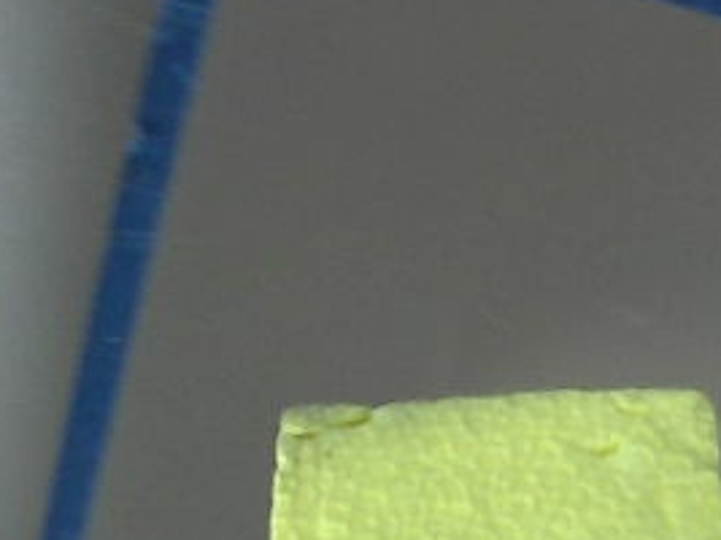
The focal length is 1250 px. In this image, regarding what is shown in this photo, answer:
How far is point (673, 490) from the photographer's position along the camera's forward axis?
152 millimetres

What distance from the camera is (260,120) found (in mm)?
255

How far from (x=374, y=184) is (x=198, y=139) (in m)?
0.04

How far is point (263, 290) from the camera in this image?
0.27 metres

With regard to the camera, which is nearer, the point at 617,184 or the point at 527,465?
the point at 527,465

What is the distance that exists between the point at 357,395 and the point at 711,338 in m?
0.08

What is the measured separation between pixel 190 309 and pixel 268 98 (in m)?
0.05

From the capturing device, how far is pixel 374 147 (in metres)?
0.26

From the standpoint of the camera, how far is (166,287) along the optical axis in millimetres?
270

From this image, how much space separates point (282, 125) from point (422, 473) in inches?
4.44

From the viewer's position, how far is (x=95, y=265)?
0.27 metres

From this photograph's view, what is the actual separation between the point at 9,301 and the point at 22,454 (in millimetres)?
39

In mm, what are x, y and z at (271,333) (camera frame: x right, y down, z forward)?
(-19, 14, 275)

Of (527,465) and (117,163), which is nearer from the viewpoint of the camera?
(527,465)

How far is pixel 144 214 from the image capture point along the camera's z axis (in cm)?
26.3

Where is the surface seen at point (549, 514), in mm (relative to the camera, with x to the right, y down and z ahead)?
(23, 30, 152)

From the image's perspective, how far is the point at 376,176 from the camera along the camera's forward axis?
261mm

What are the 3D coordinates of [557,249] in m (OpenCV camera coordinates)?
(0.043, -0.004, 0.269)

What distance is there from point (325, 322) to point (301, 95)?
51 millimetres

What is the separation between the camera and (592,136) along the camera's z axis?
259 mm
